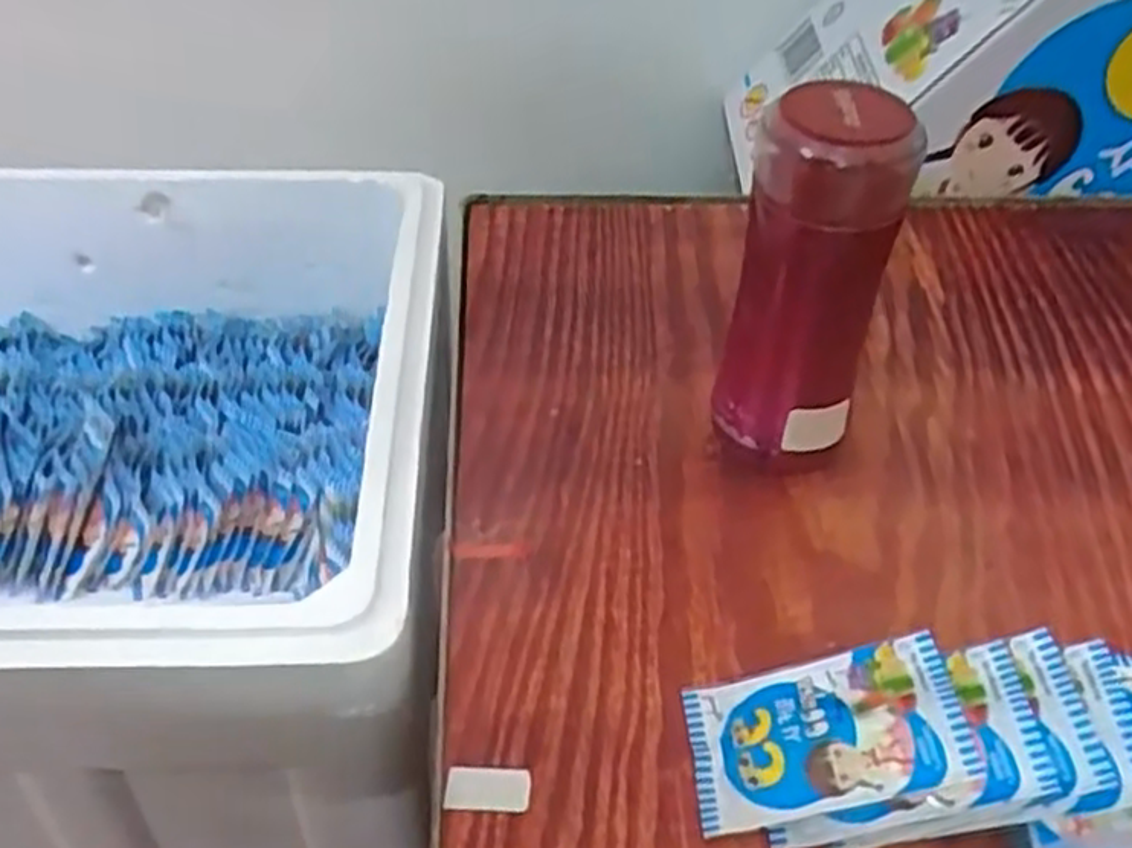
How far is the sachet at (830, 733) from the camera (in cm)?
39.9
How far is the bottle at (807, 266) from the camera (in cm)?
48.0
